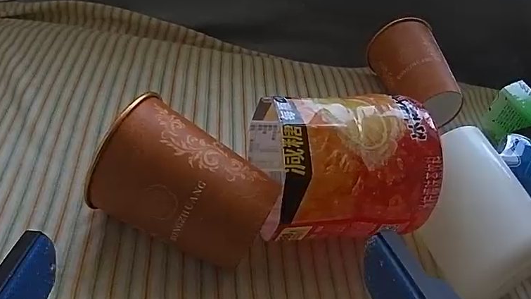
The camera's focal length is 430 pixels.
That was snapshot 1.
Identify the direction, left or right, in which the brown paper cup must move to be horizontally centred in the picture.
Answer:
Right.
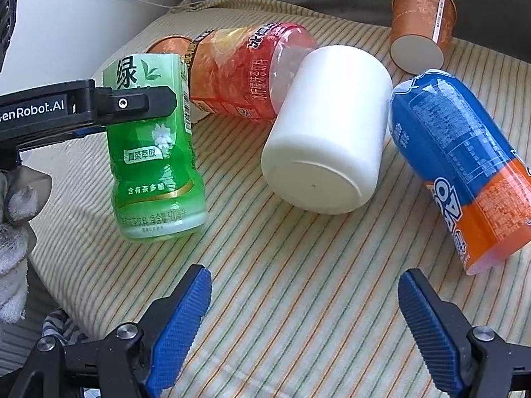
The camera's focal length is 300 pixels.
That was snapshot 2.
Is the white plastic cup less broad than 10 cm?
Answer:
Yes.
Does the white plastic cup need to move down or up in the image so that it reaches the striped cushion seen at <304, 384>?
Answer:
Down.
